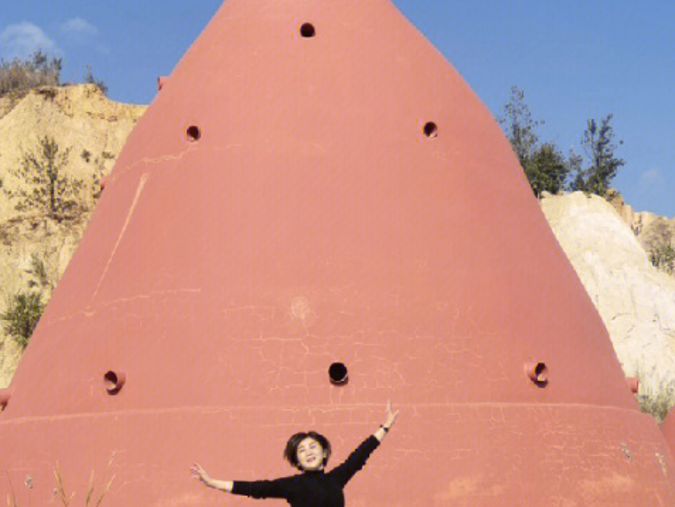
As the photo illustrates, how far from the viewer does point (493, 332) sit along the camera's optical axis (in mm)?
10041

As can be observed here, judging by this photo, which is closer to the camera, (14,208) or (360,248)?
(360,248)

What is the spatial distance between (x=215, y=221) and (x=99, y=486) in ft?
8.03

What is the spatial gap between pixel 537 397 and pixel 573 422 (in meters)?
0.37

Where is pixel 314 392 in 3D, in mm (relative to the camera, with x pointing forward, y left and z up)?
(9397, 182, -1108)

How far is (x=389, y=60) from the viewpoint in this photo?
1124cm

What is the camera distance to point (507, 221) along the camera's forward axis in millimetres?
10920

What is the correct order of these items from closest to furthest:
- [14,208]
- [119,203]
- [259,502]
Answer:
1. [259,502]
2. [119,203]
3. [14,208]

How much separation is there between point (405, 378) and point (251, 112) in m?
2.96

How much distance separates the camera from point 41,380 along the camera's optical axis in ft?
33.8

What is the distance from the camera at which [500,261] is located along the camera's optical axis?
10517 mm

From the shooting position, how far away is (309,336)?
962 cm

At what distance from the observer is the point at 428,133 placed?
1104cm

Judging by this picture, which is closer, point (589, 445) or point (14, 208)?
point (589, 445)

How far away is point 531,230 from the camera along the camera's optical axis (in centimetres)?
1117

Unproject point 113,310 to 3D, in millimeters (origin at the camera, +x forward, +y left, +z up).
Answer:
(10184, 1952, -498)

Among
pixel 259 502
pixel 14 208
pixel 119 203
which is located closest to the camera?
pixel 259 502

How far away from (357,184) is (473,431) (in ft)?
7.84

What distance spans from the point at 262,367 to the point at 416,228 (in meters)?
1.91

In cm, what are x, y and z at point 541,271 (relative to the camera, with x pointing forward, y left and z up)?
(1086, -188, -16)

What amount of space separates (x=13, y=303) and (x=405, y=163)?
25070mm

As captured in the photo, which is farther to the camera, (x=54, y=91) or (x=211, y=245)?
(x=54, y=91)

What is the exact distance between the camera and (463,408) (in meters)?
9.57
